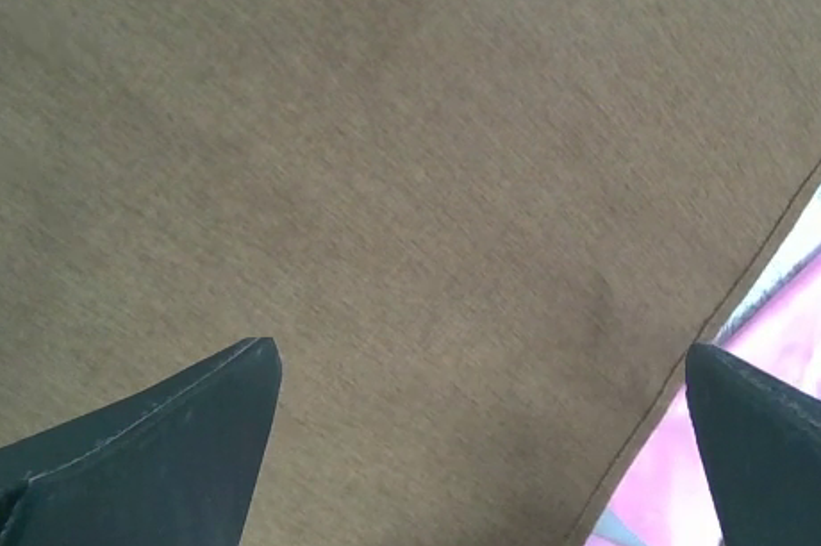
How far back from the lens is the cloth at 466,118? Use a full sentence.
Measured from the camera, the cloth at 466,118 is 32 cm away.

